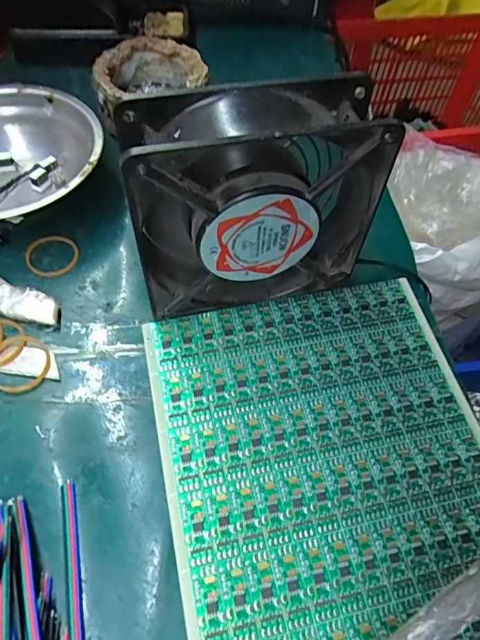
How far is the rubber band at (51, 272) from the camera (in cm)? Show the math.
Edges: (24, 256), (79, 256)
Real size: about 3.5 cm
Size in pixels = 79 - 24 = 55 px
Focal length: about 470 px
Depth = focal length * real size / size in pixels = 470 * 3.5 / 55 = 29.9 cm
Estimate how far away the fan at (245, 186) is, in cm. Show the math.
Edges: (121, 179), (404, 137)
Real size: about 14.8 cm
Size in pixels = sqrt((404 - 121)^2 + (179 - 137)^2) = 286 px
Depth = focal length * real size / size in pixels = 470 * 14.8 / 286 = 24.3 cm
